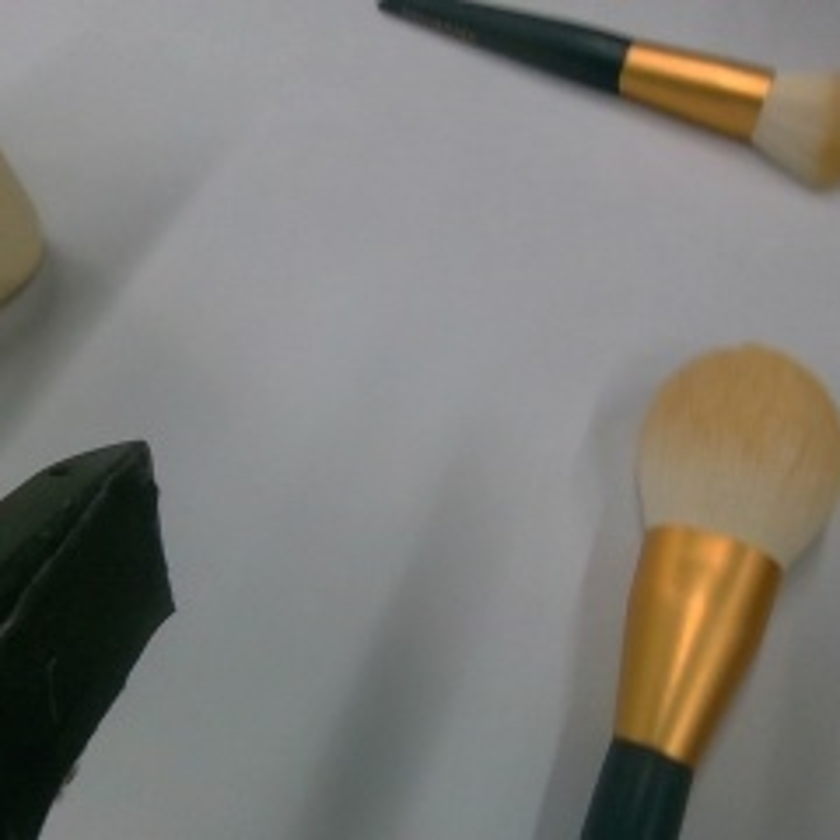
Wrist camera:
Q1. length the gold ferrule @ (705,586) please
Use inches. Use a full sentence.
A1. In the real world, the longest dimension of the gold ferrule @ (705,586) is about 1.7 inches.

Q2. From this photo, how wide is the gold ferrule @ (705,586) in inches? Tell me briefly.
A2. The gold ferrule @ (705,586) is roughly 1.0 inches across.

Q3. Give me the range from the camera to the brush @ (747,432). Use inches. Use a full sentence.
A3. By my estimate, the brush @ (747,432) is 6.4 inches from the camera.

